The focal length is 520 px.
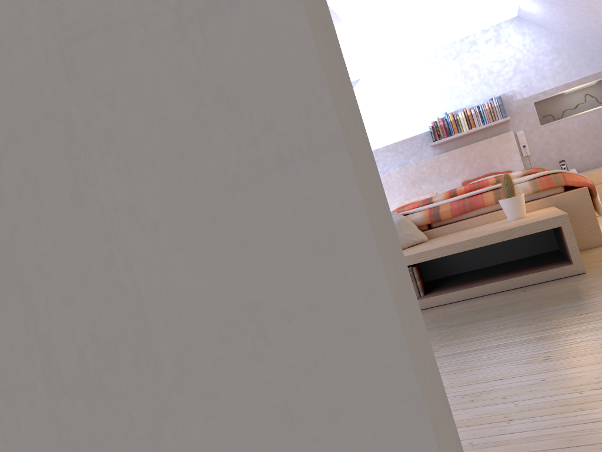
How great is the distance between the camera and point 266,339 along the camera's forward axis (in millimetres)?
981

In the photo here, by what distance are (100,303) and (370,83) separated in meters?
5.83

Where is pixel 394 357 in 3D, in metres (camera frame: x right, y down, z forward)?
(0.16, 0.23, 0.90)

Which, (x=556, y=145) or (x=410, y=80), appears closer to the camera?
(x=556, y=145)

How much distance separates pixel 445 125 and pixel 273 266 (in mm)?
5462

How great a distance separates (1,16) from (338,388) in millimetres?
1047

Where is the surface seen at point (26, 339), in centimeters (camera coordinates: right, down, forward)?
(-62, 26, 119)

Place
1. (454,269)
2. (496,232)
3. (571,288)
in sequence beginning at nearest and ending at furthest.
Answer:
(571,288) < (496,232) < (454,269)

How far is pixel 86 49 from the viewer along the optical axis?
1058 millimetres

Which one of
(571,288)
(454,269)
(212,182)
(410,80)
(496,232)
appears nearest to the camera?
(212,182)

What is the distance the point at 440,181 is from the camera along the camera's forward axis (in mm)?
6186

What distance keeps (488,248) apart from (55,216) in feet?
8.80

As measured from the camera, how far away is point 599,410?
1215mm

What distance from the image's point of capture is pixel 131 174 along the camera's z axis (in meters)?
1.05

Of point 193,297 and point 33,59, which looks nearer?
point 193,297

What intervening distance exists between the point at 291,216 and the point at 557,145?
5741mm

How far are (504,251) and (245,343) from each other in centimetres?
257

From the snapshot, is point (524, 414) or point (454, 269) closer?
point (524, 414)

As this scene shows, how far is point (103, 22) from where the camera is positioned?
1.04m

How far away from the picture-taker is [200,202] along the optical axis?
3.29ft

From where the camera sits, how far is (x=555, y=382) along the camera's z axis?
4.71 feet

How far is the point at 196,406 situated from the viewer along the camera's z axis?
105 cm

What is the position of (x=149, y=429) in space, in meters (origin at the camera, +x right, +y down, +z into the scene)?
(-0.32, 0.43, 1.09)
